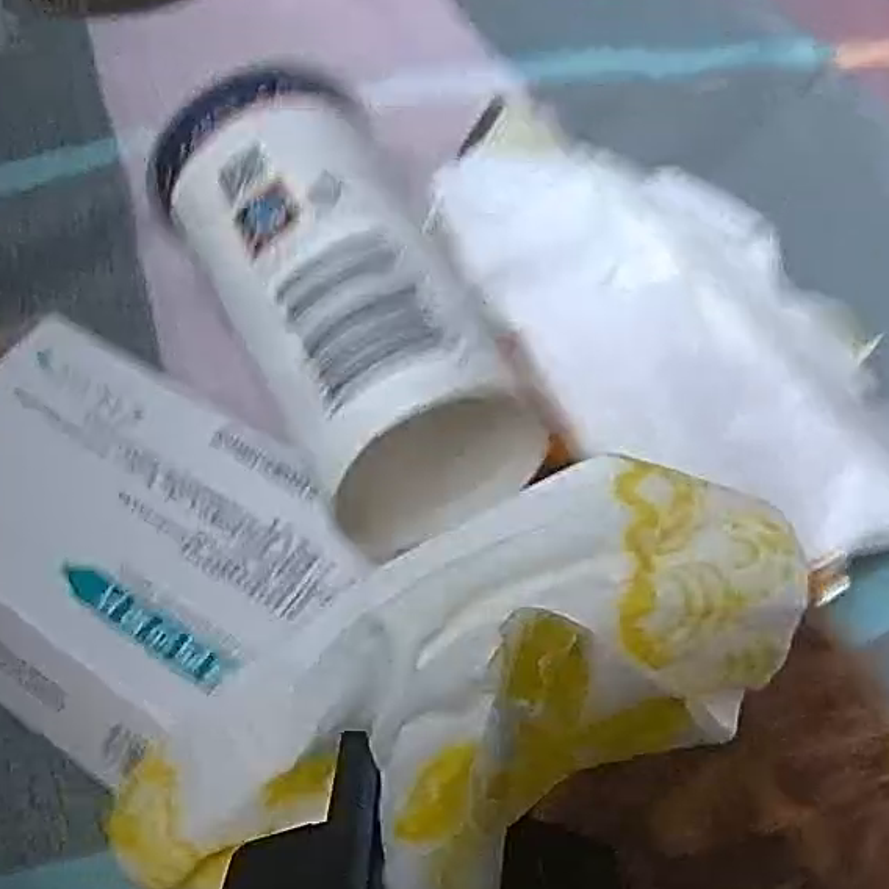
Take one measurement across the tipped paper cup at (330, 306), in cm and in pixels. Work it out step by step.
Real size ≈ 4.2 cm
Edge pixels: (248, 354), (440, 245)
Apparent size = √((440 − 248)² + (354 − 245)²) = 221 px
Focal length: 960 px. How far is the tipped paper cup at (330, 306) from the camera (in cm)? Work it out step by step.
Distance = focal length × real size ÷ apparent size = 960 × 4.2 ÷ 221 = 18.2 cm
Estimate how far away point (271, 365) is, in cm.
17.3
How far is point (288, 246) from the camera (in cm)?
17.6
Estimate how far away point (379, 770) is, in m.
0.099
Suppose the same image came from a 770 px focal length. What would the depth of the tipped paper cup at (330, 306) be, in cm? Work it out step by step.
Distance = focal length × real size ÷ apparent size = 770 × 4.2 ÷ 221 = 14.6 cm
